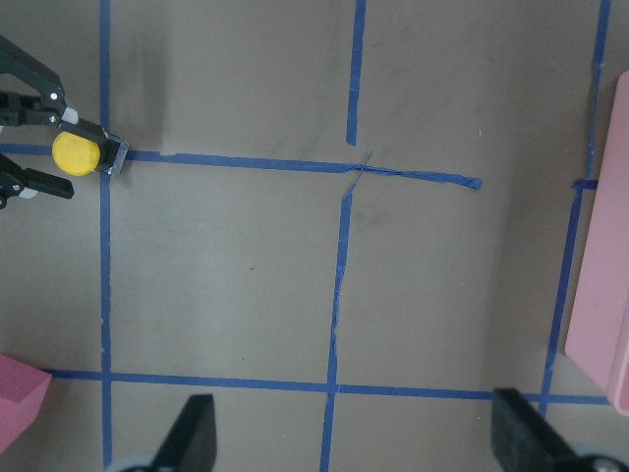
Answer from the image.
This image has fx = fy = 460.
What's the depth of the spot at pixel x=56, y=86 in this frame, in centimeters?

33.3 centimeters

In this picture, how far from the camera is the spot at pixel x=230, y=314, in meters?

0.481 meters

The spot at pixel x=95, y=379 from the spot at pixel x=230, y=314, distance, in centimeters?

16.5 centimeters

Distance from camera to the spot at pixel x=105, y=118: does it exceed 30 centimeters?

yes

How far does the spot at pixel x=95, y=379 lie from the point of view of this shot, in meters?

0.492 meters

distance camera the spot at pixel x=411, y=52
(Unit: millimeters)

438 millimeters

